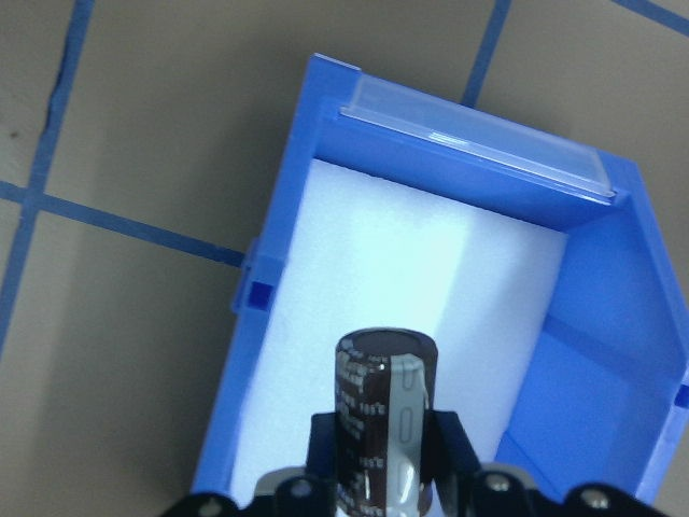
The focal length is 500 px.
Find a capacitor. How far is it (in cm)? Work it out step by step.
Pixel: (383, 365)
Endpoints: (336, 422), (426, 422)
Size in pixels = 426 − 336 = 90 px
Real size ≈ 2.6 cm
Distance from the camera = focal length × real size ÷ size in pixels = 500 × 2.6 ÷ 90 = 14.4 cm
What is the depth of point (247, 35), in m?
0.299
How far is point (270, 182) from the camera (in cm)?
31.6
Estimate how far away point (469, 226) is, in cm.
33.2
